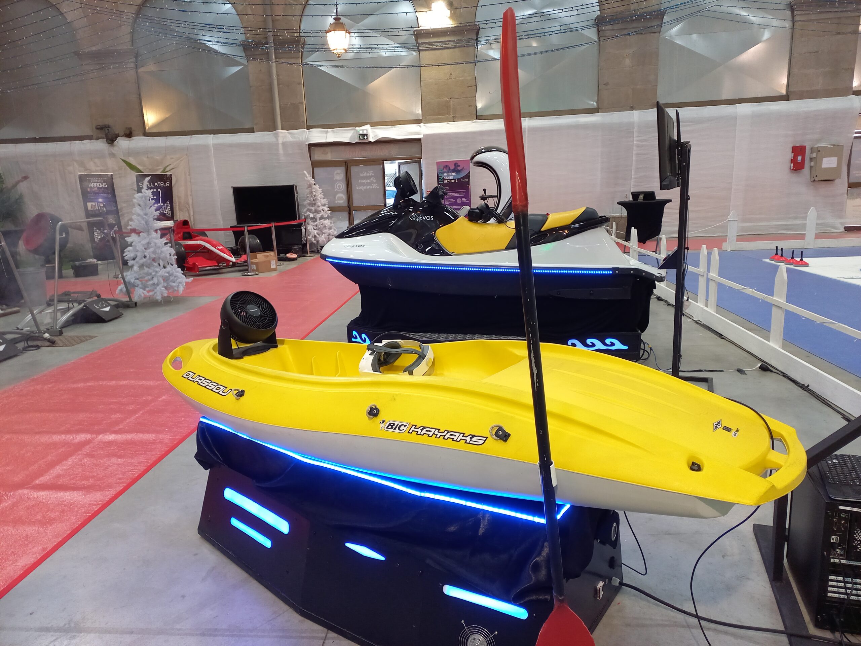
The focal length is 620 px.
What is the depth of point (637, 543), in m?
2.255
